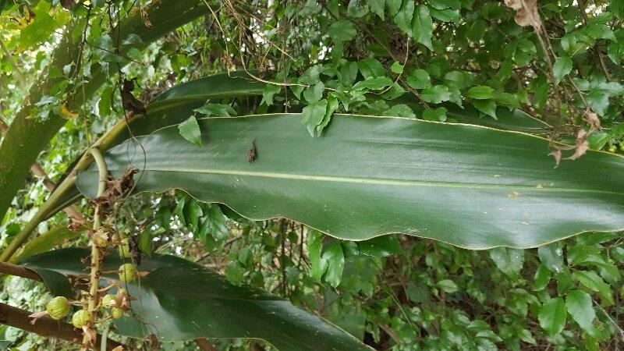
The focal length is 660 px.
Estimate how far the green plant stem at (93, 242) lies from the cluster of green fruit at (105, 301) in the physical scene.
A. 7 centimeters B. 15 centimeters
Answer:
A.
